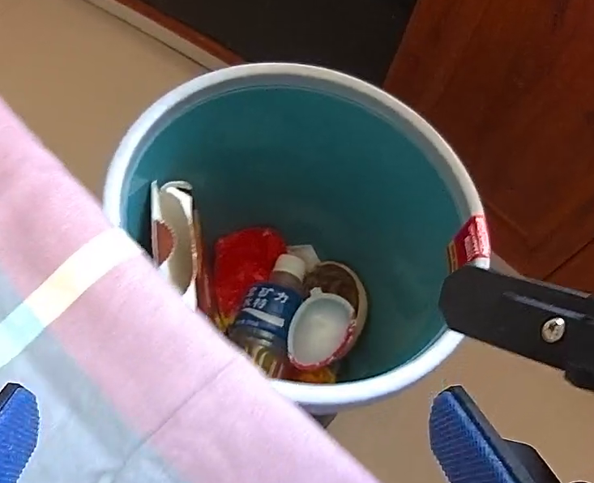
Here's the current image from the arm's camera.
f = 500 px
camera range to pixel column 466, row 194 (m): 0.313
camera range to pixel column 479, row 258 (m): 0.290
camera range to pixel column 412, row 419 (m): 0.675
camera range to pixel column 492, row 467 (m): 0.082
camera range to pixel column 450, row 301 (m): 0.135
camera range to pixel column 486, row 458 (m): 0.085
lens-to-pixel column 217, row 287 distance (m): 0.485
pixel column 412, row 419 distance from pixel column 492, row 467 (m): 0.644
